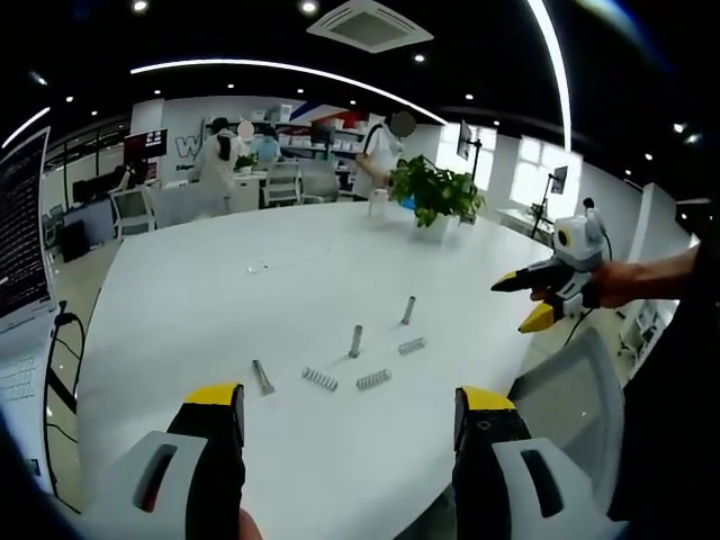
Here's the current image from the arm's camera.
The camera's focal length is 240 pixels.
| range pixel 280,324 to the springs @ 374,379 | 19.1 centimetres |
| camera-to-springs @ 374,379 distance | 31.9 centimetres |
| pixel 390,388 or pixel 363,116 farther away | pixel 363,116 |
